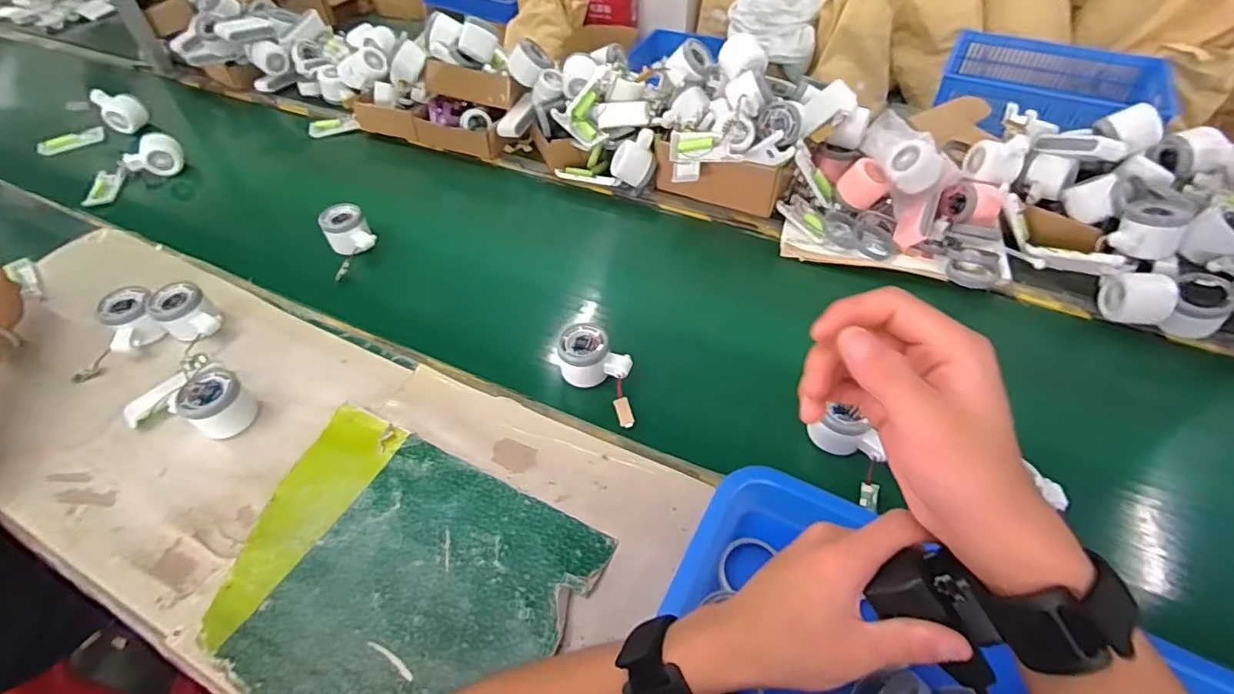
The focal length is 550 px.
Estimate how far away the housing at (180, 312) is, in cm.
67.9
